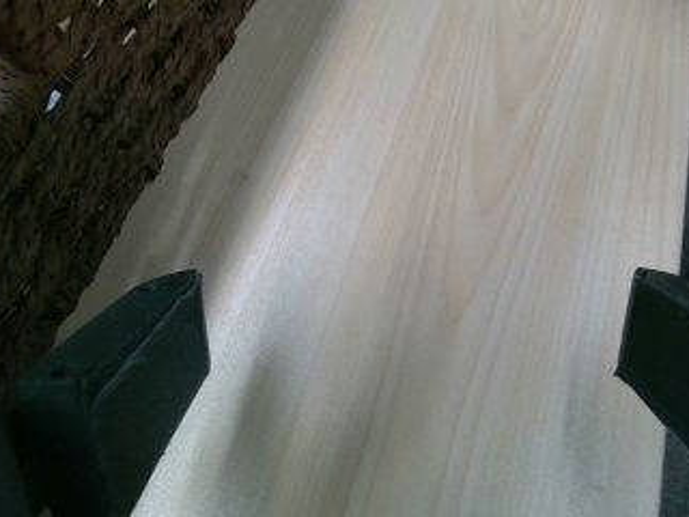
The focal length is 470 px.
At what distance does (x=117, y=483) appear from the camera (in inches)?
2.54

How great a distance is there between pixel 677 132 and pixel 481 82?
0.077m

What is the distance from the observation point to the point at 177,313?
79mm

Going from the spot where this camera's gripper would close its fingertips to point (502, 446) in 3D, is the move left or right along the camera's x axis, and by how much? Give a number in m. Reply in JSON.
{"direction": "right", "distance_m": 0.029}

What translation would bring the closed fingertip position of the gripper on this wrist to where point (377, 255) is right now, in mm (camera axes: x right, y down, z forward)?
(-5, -9, 34)

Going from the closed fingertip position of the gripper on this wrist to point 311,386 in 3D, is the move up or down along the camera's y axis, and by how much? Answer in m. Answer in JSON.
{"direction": "down", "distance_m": 0.029}

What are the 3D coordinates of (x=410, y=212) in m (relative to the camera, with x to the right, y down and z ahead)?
(0.022, -0.015, 0.152)

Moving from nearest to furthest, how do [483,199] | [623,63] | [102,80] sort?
[102,80], [483,199], [623,63]

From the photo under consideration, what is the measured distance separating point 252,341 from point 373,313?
36mm

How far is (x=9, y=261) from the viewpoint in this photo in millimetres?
106

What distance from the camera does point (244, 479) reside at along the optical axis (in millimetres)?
124

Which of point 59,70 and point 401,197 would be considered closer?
point 59,70

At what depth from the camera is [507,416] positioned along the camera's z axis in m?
0.132

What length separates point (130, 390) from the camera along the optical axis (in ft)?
0.217

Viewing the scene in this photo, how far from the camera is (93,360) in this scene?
6.2 cm

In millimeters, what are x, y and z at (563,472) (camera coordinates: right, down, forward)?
(62, 61, 128)

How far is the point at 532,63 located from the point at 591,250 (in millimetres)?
78

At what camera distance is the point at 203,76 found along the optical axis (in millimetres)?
152

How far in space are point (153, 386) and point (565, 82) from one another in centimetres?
17.6

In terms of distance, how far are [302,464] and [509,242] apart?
0.092 metres

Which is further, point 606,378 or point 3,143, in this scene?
point 606,378

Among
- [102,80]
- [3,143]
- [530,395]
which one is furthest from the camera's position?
[530,395]

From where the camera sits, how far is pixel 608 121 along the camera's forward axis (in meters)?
0.170

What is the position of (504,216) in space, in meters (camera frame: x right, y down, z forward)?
(0.054, -0.014, 0.154)

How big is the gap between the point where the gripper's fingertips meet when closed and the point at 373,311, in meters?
0.030

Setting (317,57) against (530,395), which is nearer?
(530,395)

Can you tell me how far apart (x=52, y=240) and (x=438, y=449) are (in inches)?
4.48
